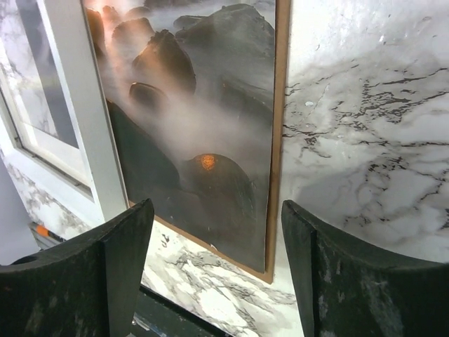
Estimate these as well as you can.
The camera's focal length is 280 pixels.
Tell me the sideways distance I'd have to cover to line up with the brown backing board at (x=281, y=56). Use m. That's 0.031 m to the right.
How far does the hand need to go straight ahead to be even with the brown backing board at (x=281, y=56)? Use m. Estimated 0.038 m.
